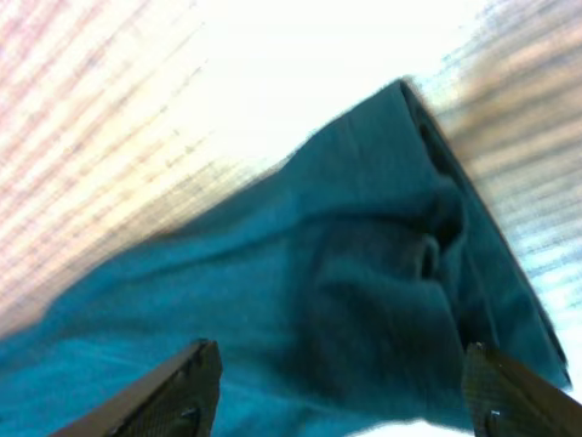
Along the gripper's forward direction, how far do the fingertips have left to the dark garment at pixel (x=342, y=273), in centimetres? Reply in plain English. Along the gripper's pointing direction, the dark garment at pixel (x=342, y=273) lies ahead of the fingertips by 5.5 cm.
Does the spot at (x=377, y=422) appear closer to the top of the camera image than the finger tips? No.
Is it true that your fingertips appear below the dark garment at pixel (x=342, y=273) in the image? Yes.
